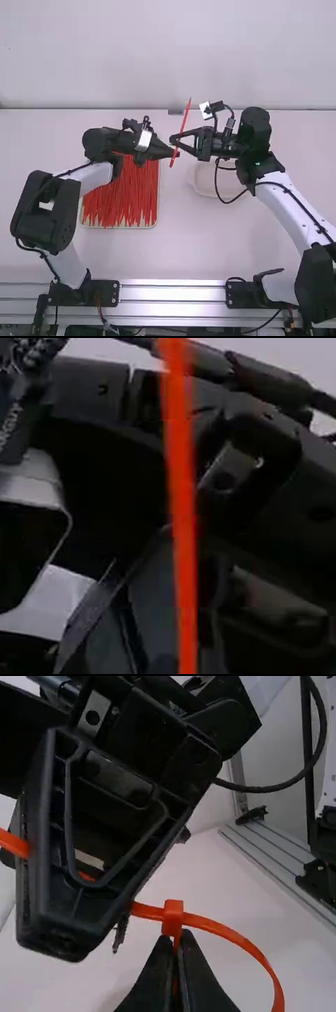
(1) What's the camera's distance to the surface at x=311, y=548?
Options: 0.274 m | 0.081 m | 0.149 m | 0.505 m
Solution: 0.149 m
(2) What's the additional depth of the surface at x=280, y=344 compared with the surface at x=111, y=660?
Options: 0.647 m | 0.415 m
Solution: 0.647 m
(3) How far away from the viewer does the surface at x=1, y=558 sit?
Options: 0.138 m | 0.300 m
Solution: 0.138 m
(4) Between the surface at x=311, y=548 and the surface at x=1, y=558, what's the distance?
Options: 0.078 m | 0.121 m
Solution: 0.078 m
